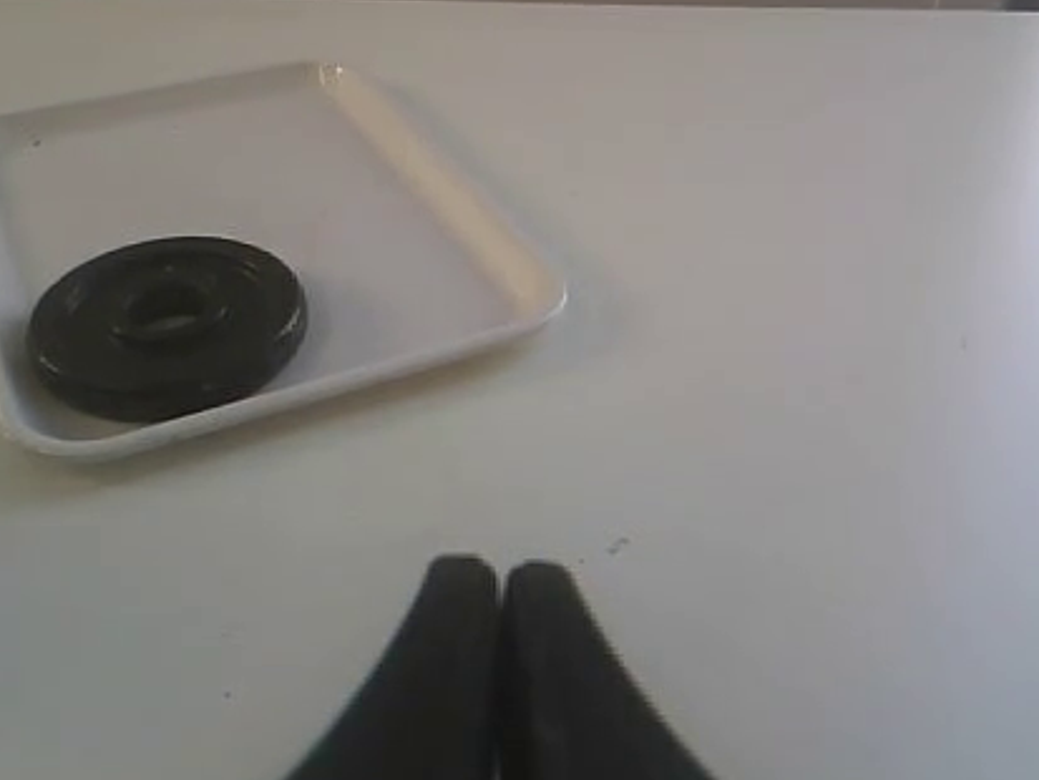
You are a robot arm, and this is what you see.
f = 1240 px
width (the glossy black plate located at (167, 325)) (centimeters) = 9
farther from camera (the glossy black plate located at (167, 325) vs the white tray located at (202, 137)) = white tray
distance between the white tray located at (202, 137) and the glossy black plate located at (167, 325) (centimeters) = 17
